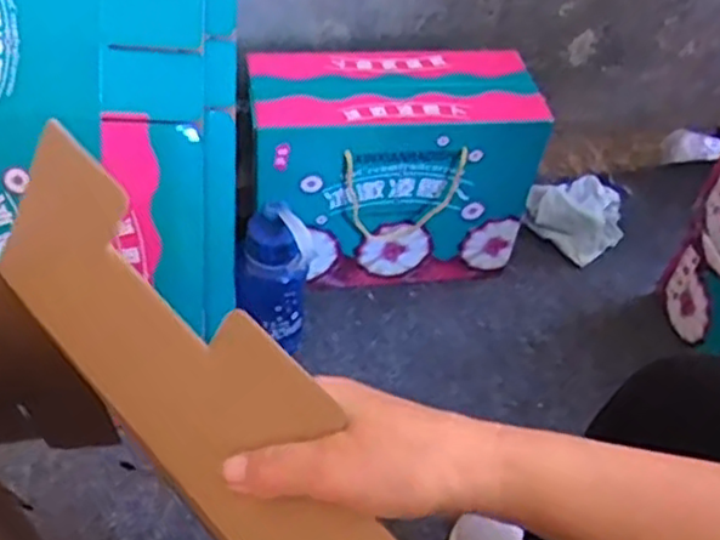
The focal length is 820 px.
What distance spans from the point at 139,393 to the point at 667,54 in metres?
1.133

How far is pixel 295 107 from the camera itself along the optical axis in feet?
2.953

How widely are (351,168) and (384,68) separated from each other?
14.4 cm

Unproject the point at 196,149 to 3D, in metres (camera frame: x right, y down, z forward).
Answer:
(-0.164, -0.120, 0.814)

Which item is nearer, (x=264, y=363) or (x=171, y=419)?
(x=264, y=363)

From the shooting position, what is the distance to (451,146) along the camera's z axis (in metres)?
0.927

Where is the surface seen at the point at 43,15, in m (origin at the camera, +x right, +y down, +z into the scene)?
(-0.296, -0.238, 0.758)

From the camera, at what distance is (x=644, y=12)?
3.904 feet

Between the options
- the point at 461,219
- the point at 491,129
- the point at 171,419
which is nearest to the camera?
the point at 171,419

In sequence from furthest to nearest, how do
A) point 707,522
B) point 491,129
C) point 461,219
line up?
point 461,219 > point 491,129 > point 707,522

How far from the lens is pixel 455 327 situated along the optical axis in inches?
41.68

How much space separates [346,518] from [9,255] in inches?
8.70

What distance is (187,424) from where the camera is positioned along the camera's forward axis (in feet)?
1.242

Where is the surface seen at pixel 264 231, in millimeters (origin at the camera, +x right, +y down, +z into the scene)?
(-100, -40, 848)

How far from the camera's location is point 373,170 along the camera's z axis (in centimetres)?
94.0

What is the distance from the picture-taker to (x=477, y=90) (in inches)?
37.63

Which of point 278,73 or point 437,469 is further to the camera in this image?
point 278,73

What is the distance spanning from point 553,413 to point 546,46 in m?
0.534

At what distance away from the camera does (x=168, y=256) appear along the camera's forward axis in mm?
835

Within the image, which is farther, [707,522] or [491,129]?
[491,129]

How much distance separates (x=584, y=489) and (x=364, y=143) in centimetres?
63.7

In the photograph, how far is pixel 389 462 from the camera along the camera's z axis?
323 millimetres

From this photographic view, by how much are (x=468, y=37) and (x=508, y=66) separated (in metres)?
0.125
